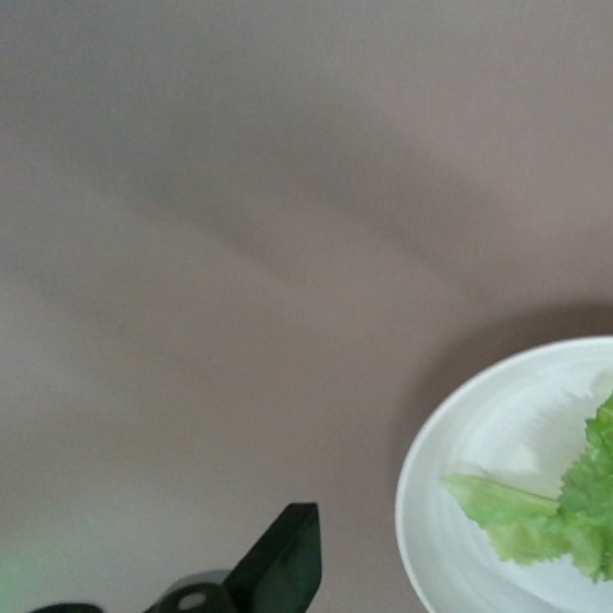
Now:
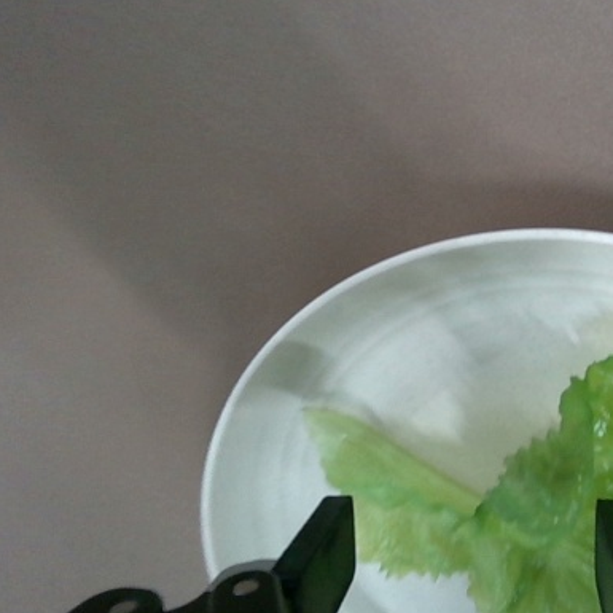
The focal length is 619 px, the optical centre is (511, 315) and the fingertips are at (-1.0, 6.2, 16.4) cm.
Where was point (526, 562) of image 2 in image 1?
[605, 536]
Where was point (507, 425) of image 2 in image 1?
[563, 454]
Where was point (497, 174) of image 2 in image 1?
[515, 310]
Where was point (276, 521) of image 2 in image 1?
[444, 551]
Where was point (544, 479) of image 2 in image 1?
[587, 482]
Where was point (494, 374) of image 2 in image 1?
[546, 427]
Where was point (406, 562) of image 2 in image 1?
[530, 555]
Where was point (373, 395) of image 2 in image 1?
[479, 458]
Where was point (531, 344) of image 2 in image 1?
[562, 403]
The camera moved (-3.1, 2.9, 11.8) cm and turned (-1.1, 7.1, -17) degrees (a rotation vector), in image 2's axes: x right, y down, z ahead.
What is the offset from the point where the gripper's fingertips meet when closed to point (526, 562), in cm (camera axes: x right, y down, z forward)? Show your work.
Same point in image 1: (605, 536)
Lens distortion: small
Corrected for the turn = (605, 536) rotated by (1.1, -7.1, 17) degrees = (462, 528)
Disparity in x = 462 - 526 = -64 px
Pixels from centre = 462 - 511 = -49 px
Depth = (focal length * move right - pixels from centre * move ahead) / disparity = (619 * (-3.1) - (-49) * 11.8) / (-64) = (-1918.9 - (-578.2)) / (-64) = -1340.7 / (-64) = 20.9 cm
Right of the camera = (x - centre x) * depth / focal length = (526 - 511) * 20.9 / 619 = 0.5 cm
Down from the camera = (y - centre y) * depth / focal length = (562 - 315) * 20.9 / 619 = 8.3 cm
Offset = (right, down, depth) - fingertips = (0.5, 8.3, 20.9) - (-1.0, 6.2, 16.4) = (1.5, 2.1, 4.5) cm
Between the fingers? no
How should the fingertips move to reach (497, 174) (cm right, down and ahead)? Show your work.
Same point in image 1: (515, 310)
Lens distortion: small
Corrected for the turn = (515, 310) rotated by (1.1, -7.1, 17) degrees = (442, 288)
Disparity in y = 288 - 174 = 114 px
Pixels from centre = 288 - 315 = -27 px
Depth = (focal length * move down - pixels from centre * move ahead) / disparity = (619 * 2.9 - (-27) * 11.8) / 114 = (1795.1 - (-318.6)) / 114 = 2113.7 / 114 = 18.5 cm
Right of the camera = (x - centre x) * depth / focal length = (497 - 511) * 18.5 / 619 = -0.4 cm
Down from the camera = (y - centre y) * depth / focal length = (174 - 315) * 18.5 / 619 = -4.2 cm
Offset = (right, down, depth) - fingertips = (-0.4, -4.2, 18.5) - (-1.0, 6.2, 16.4) = (0.6, -10.4, 2.1) cm
Between the fingers? no
